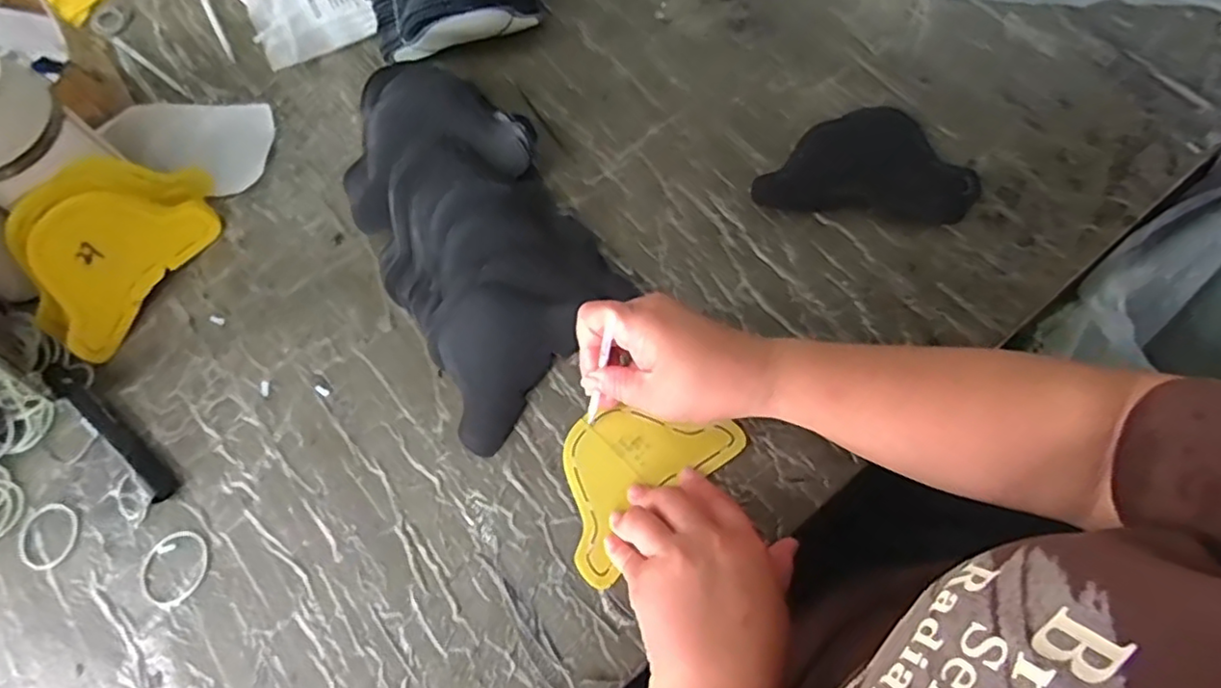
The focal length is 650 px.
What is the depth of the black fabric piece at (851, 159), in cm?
51.9
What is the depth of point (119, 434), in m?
0.466
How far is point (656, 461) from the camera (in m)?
0.440
